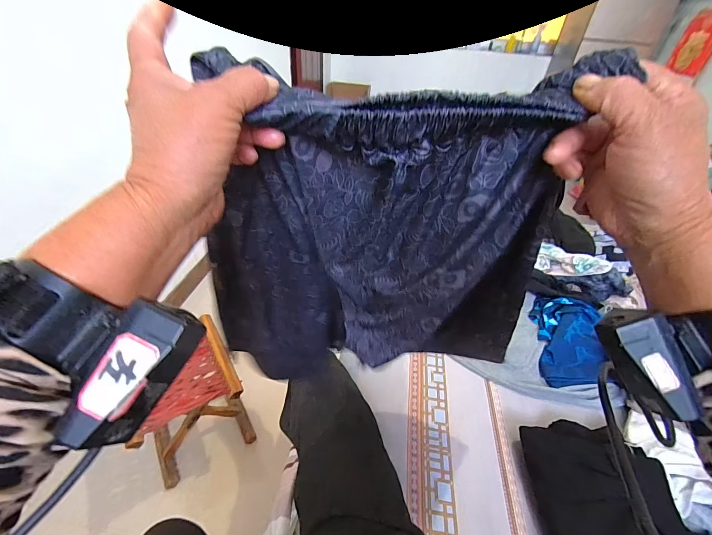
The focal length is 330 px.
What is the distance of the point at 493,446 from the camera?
0.625 m

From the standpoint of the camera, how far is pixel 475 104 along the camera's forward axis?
0.714ft

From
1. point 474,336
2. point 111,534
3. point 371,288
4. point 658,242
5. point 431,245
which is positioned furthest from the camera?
point 111,534

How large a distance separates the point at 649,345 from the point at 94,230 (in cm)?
31.9

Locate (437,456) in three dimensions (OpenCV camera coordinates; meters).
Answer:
(0.151, 0.348, 0.605)

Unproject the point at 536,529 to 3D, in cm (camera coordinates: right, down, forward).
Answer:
(29.3, 42.4, 53.1)

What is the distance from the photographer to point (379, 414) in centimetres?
67.6

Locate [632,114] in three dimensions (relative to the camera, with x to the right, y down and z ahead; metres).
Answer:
(0.163, -0.090, 0.193)

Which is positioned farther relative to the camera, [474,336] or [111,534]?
[111,534]

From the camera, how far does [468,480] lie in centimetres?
58.0

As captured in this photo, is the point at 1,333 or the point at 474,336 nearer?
the point at 1,333

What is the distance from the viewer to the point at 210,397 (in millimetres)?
863

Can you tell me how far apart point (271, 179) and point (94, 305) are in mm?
190

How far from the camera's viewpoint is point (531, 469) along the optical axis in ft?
1.955

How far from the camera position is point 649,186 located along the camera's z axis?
196mm

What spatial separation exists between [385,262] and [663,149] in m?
0.247

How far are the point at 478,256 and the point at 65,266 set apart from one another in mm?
322

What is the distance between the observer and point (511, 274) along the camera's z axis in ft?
1.213

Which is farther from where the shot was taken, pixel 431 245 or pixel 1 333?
pixel 431 245

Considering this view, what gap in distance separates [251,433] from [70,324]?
1063 millimetres

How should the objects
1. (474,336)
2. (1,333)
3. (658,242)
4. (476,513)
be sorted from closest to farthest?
(1,333), (658,242), (474,336), (476,513)

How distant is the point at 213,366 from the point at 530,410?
2.678ft

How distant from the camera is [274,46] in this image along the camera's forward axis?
2.285 metres
